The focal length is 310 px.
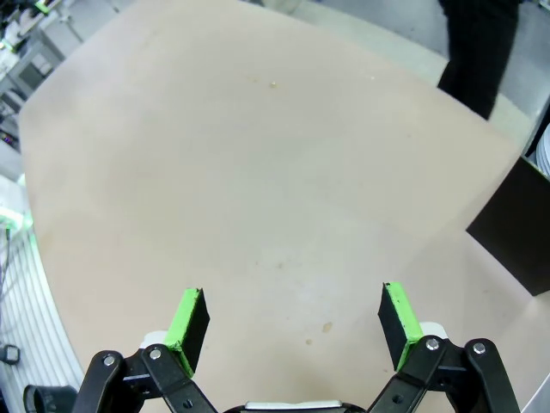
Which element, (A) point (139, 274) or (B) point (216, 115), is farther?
(B) point (216, 115)

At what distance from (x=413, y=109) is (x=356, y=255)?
202 millimetres

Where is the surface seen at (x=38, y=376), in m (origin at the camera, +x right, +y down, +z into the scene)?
(-0.540, 0.370, 0.493)

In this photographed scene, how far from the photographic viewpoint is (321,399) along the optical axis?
259 millimetres

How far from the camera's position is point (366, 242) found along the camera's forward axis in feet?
1.01

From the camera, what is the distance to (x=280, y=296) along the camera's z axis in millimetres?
309

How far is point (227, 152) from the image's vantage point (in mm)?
395

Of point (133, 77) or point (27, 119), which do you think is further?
point (27, 119)

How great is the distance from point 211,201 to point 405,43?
1.74m

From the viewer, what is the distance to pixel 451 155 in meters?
0.32

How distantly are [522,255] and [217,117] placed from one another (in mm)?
408

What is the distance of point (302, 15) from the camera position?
1844mm

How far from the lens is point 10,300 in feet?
1.95

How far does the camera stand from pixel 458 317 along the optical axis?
10.08 inches

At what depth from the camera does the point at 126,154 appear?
44.7 cm

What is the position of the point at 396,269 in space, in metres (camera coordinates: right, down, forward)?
(0.120, 0.055, 0.290)

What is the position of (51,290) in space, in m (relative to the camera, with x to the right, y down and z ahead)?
(-0.349, 0.119, 0.390)

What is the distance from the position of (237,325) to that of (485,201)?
298mm

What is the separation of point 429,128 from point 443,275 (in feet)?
0.58

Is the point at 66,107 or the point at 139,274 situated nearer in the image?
the point at 139,274

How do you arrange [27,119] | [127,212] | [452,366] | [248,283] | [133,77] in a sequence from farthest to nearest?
[27,119], [133,77], [127,212], [248,283], [452,366]

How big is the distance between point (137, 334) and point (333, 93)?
15.45 inches

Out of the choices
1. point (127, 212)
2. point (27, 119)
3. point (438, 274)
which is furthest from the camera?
point (27, 119)
